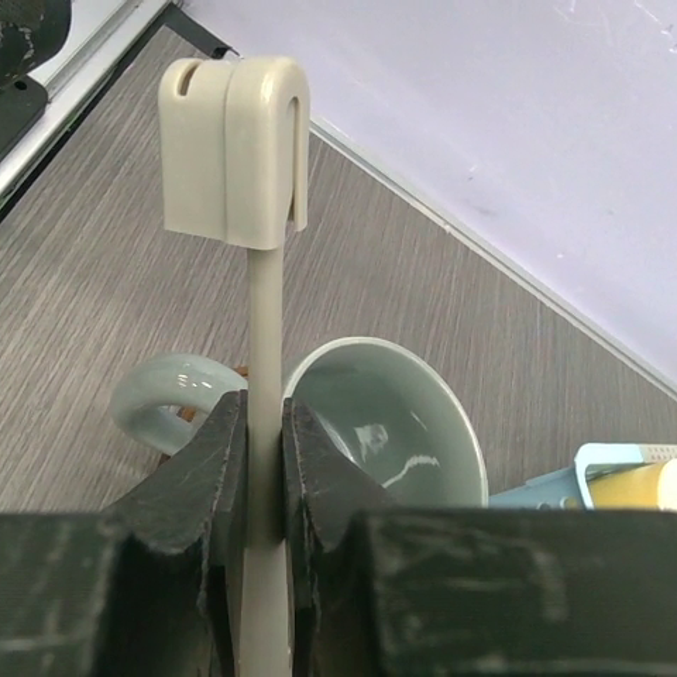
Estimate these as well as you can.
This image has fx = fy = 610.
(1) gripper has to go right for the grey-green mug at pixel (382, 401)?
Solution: Yes.
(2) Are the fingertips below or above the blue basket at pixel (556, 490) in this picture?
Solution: Above.
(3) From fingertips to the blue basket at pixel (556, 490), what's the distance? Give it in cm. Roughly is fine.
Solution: 23
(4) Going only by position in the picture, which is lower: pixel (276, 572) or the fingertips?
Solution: Pixel (276, 572).
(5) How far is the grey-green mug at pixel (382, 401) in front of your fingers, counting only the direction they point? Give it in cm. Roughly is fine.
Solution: 6
